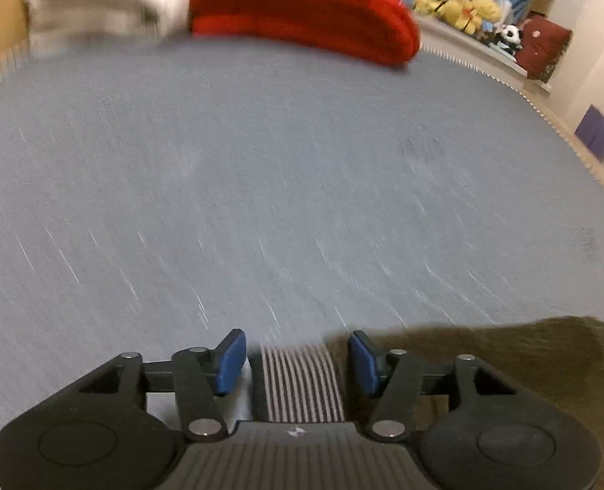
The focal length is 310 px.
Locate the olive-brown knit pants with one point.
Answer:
(516, 357)

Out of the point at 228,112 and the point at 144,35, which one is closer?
the point at 228,112

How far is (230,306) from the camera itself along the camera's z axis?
25.5cm

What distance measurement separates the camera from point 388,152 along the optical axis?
0.459 m

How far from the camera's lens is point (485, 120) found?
70.5 centimetres

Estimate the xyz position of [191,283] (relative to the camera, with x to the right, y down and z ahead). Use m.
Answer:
(-0.098, 0.033, 0.262)

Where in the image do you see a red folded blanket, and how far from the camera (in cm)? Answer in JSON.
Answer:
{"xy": [307, 17], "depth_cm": 63.5}

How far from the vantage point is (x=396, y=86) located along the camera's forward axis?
683 millimetres

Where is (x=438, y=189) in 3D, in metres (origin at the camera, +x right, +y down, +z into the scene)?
(0.201, -0.083, 0.421)

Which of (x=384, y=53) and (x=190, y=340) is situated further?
(x=384, y=53)

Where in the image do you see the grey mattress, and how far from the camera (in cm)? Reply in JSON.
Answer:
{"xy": [286, 182], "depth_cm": 36.3}

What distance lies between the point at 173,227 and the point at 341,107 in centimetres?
39.1

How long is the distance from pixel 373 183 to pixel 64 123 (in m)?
0.520

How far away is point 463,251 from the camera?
0.345 metres

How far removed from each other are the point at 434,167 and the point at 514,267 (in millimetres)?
205

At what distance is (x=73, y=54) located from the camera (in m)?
0.607

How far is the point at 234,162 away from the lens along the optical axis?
14.67 inches

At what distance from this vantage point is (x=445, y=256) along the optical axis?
1.090 ft

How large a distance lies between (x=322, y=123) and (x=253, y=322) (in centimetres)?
35.5

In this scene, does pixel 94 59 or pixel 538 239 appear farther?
pixel 94 59
